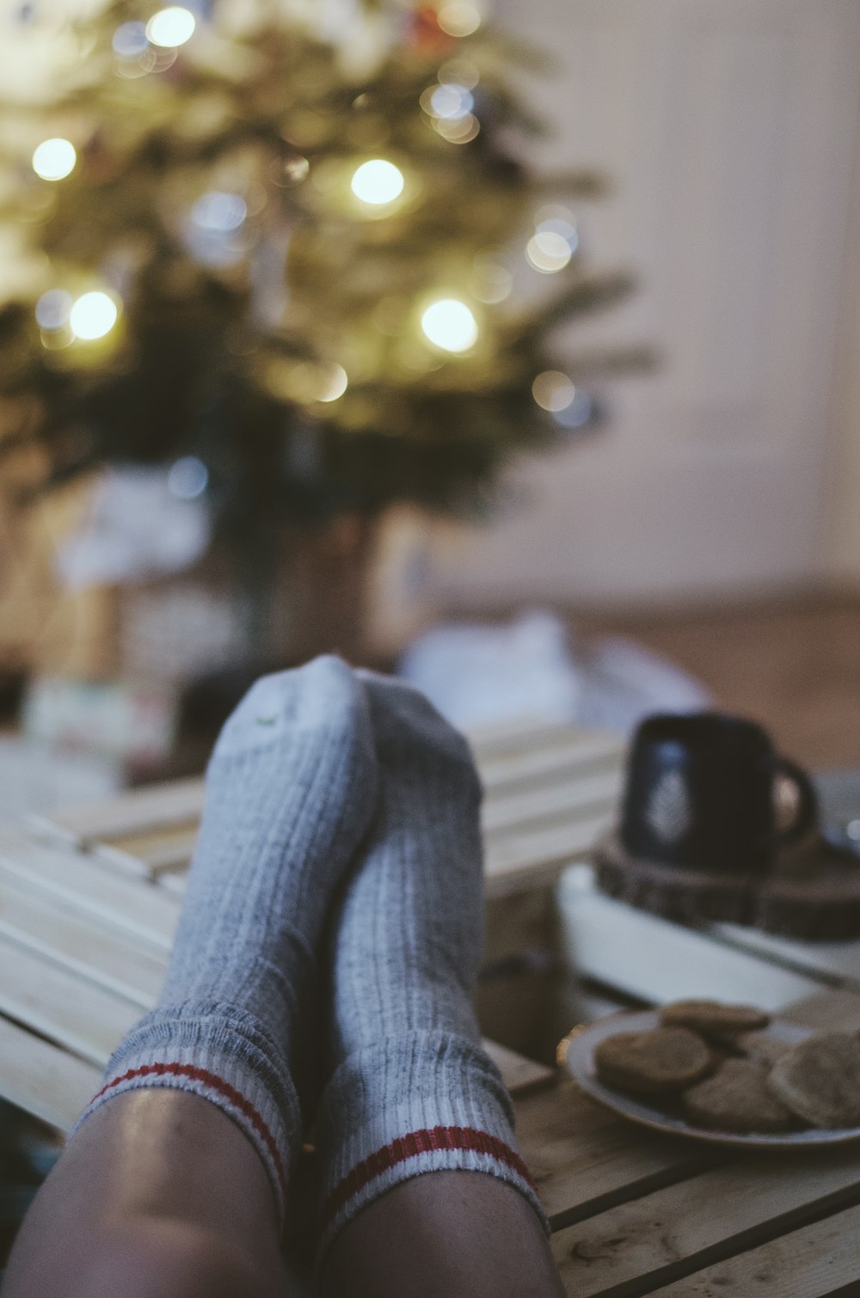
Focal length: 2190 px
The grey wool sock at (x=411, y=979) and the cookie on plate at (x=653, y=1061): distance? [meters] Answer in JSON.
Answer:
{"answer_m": 0.129}
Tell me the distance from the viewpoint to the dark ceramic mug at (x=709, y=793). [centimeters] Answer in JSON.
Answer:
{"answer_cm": 129.2}
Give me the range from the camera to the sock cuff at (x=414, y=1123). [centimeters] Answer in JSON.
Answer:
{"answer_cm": 97.9}
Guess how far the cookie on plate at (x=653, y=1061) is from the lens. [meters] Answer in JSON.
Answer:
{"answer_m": 1.107}
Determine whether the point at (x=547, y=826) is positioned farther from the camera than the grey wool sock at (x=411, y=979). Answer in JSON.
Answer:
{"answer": true}
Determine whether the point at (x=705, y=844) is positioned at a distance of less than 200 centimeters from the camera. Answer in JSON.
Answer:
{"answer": true}
